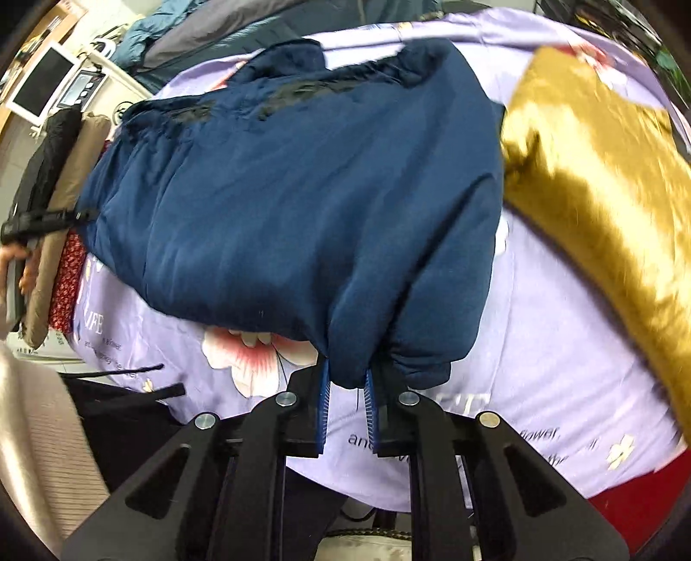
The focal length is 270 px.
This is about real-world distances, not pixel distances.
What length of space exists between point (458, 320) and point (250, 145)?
171mm

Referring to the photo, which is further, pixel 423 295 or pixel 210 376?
pixel 210 376

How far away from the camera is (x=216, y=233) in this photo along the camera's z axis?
0.141 metres

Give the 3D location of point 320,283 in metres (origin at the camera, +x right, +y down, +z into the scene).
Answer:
(-0.010, 0.001, 0.119)

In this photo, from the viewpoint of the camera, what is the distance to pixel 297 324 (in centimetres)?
12.5

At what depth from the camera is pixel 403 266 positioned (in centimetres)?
10.5

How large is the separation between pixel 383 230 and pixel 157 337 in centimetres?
35.8

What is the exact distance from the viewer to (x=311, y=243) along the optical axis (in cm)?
12.0

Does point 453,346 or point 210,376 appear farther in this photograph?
point 210,376

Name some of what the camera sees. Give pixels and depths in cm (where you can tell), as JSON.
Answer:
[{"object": "sheet", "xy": [540, 345]}, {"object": "pink printed flower", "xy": [255, 358], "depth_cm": 25.5}, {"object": "gold shiny fabric", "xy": [605, 181]}, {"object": "garment", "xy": [302, 194], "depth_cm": 13.6}]

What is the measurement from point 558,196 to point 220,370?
36.9cm

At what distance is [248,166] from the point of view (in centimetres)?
15.6

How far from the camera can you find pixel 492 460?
0.048m

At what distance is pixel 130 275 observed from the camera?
14.7 cm

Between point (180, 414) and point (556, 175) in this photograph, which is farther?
point (180, 414)

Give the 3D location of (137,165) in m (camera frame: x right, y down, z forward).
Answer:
(-0.185, -0.104, 0.168)

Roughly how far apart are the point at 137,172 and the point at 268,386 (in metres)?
0.242

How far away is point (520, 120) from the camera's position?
15.8 cm
